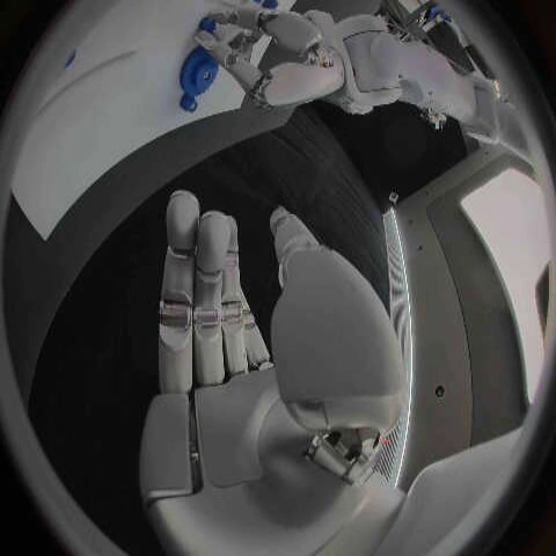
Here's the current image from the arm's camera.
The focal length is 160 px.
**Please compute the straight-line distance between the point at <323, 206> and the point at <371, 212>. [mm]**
Approx. 1260mm.

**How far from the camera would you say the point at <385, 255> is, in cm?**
Approx. 194.9cm.

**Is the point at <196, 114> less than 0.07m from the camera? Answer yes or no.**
No.

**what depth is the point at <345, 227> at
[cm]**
Approx. 139.3cm.

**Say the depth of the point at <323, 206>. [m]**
Approx. 1.250m.

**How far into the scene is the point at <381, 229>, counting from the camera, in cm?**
Approx. 204.2cm.

